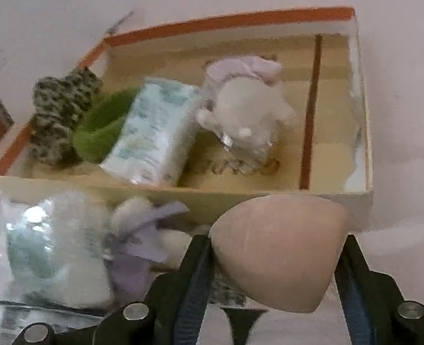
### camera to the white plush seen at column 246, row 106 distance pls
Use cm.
20.5 cm

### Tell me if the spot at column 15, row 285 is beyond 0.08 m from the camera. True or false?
true

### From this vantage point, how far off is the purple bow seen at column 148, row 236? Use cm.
17.1 cm

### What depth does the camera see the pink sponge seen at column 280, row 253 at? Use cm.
9.4 cm

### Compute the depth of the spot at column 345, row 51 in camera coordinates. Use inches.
11.4 in

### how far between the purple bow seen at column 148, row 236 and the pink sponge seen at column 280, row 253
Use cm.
9.3 cm

